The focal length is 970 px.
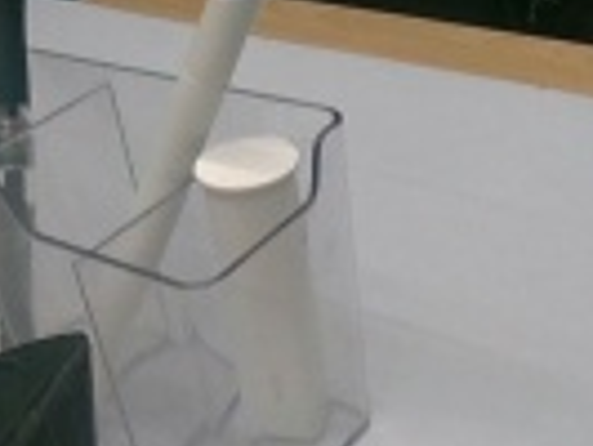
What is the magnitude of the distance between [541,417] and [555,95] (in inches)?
8.53

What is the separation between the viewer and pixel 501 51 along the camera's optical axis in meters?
0.562

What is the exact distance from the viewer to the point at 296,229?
231 millimetres

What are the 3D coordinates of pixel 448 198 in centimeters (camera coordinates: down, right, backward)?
(-0.9, 6.1, -39.8)

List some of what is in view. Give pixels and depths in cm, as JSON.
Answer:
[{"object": "white stick", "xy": [274, 278], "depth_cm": 23.0}, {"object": "holder", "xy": [131, 301], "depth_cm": 22.6}]

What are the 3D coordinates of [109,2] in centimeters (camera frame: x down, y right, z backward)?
(-15.6, -13.4, -71.6)

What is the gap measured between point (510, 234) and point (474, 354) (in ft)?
0.236

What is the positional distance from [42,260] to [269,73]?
11.97 inches

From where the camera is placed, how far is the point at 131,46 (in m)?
0.587

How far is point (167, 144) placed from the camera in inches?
10.84

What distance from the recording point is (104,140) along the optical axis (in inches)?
11.43

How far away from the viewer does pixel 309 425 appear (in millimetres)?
259

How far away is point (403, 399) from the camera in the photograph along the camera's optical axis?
0.299 metres

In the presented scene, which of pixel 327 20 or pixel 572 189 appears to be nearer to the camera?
pixel 572 189

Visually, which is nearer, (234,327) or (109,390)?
(234,327)

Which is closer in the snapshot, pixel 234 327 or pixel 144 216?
pixel 234 327

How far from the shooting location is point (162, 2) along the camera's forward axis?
27.66 inches

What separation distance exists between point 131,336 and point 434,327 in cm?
12.8
